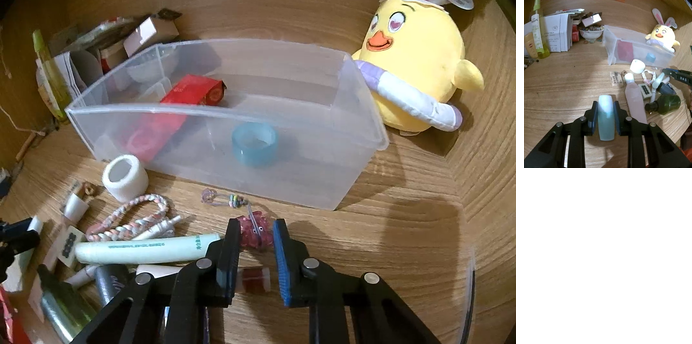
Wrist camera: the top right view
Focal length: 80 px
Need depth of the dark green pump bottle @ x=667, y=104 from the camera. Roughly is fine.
I'd estimate 11cm.
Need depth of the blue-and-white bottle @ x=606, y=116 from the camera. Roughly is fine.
I'd estimate 10cm.
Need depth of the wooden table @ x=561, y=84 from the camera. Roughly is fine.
I'd estimate 15cm.
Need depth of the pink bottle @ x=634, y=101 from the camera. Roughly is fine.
I'd estimate 14cm.
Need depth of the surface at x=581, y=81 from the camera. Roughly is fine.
I'd estimate 16cm.
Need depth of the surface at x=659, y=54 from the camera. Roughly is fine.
I'd estimate 21cm.
